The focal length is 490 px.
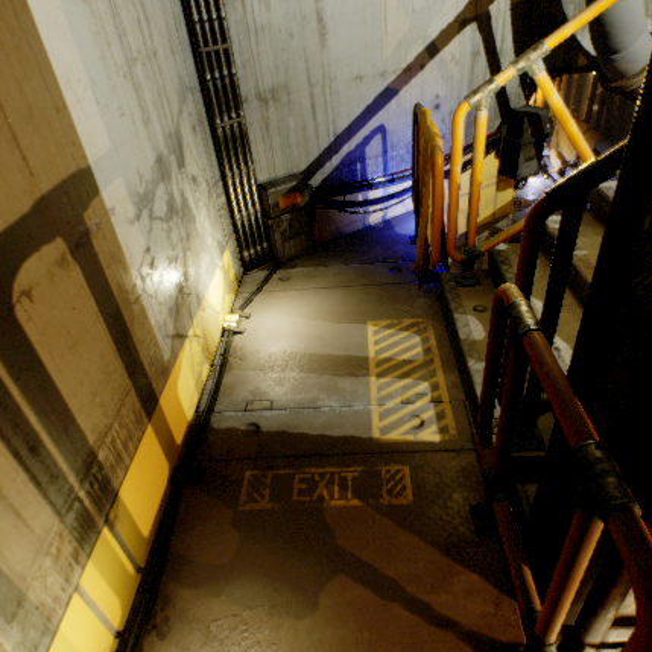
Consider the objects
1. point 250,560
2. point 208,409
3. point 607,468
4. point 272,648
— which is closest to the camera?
point 607,468

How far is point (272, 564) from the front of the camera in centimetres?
252

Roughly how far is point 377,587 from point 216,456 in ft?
4.26

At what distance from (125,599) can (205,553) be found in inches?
16.4

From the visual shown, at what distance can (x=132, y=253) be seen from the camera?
8.89 feet

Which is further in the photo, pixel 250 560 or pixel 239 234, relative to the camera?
pixel 239 234

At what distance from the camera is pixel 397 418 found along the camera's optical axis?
10.6ft

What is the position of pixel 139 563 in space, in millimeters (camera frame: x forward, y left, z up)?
(2576, 978, -1245)

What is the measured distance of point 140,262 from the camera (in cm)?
279

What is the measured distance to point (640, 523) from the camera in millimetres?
1117

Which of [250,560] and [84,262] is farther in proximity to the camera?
[250,560]

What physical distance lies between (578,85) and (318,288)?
23550 mm

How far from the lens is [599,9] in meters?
2.89

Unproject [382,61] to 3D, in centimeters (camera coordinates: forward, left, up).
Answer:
(484, -56, 263)

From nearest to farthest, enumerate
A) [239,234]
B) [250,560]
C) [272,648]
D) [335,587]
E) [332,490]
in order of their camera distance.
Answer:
[272,648] → [335,587] → [250,560] → [332,490] → [239,234]

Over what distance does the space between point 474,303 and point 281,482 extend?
6.65 feet

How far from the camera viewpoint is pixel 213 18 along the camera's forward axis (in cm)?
381

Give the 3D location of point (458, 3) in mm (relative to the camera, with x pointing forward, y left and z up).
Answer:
(5009, -1372, 3331)

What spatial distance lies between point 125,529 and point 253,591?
71 centimetres

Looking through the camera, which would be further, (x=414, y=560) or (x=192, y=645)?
(x=414, y=560)

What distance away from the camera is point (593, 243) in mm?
3423

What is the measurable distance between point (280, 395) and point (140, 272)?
1.31m

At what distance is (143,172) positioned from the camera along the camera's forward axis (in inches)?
114
